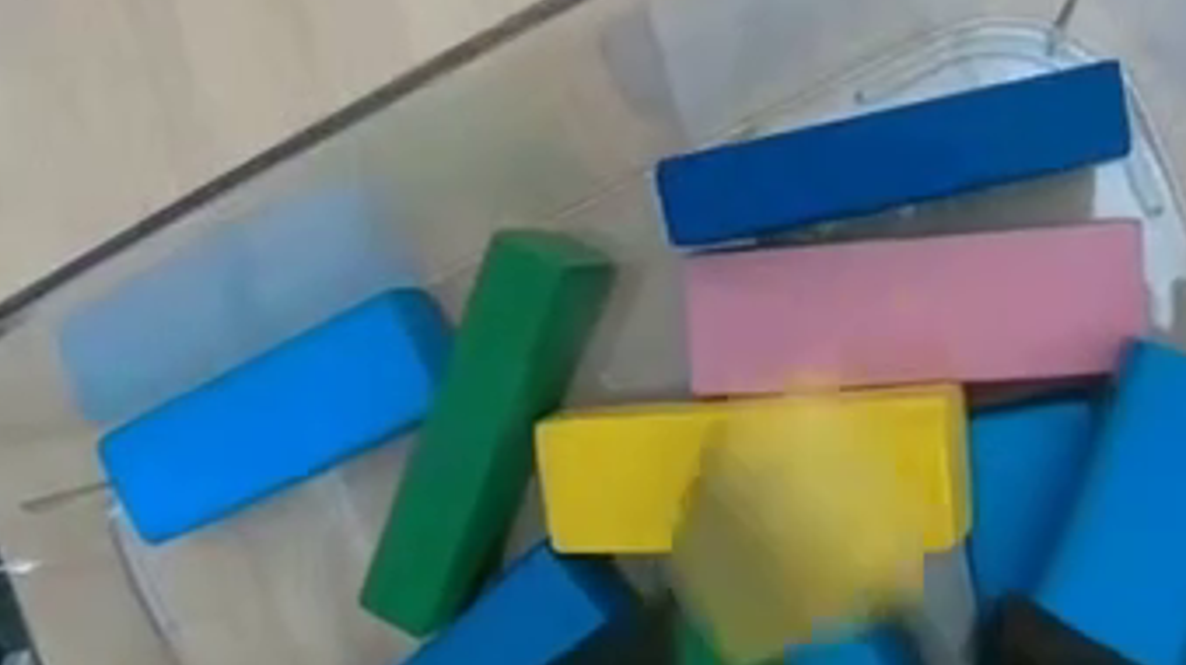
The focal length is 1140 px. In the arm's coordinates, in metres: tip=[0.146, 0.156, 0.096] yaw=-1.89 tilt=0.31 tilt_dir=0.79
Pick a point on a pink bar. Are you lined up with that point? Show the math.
Pink bar: pixel (921, 313)
Going straight down, the gripper lands at: (931, 467)
Error right in the image ≈ -0.005 m
Error up in the image ≈ 0.022 m
Image right, in the arm's axes = (cos(yaw), sin(yaw)) = (cos(-1.89), sin(-1.89)) = (-0.314, -0.949)
Image up, in the arm's axes = (-sin(yaw), cos(yaw)) = (0.949, -0.314)
Move = error right × image right + error up × image up = -0.005 × (-0.314, -0.949) + 0.022 × (0.949, -0.314) = (0.022, -0.002) m
Goal = tip + move = (0.146, 0.156) + (0.022, -0.002) = (0.168, 0.154) m
Length of the move = √(0.022² + (-0.002)²) = 0.022 m
Lined up (within 0.02 m)? 0.022 ≥ 0.02, so no
